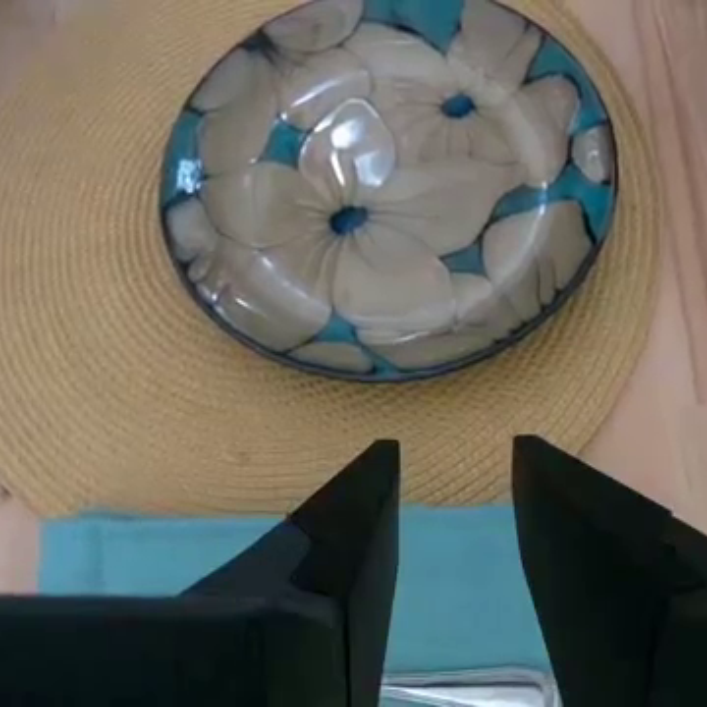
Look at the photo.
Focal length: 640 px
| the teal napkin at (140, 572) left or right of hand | Left. |
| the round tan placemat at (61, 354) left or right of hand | Left. |
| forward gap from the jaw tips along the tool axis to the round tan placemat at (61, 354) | 195 millimetres. |
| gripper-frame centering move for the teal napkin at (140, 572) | 117 millimetres left; 116 millimetres down. |
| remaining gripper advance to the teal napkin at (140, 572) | 119 millimetres. |
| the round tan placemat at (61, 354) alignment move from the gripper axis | 175 millimetres left; 47 millimetres down. |
